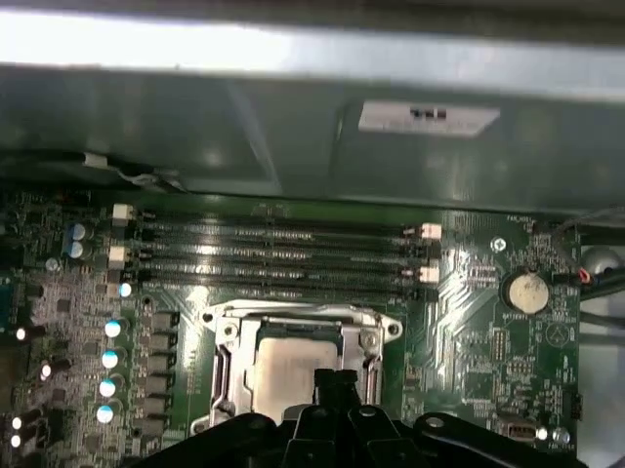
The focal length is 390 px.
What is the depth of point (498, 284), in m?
0.198
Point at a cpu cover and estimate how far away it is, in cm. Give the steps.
Position in the image: (227, 346)
Edge pixels: (213, 361), (382, 369)
Size in the image = √((382 - 213)² + (369 - 361)²) = 169 px
Real size ≈ 8.3 cm
Depth = focal length × real size / size in the image = 390 × 8.3 / 169 = 19.2 cm
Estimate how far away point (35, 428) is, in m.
0.188
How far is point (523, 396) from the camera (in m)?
0.194
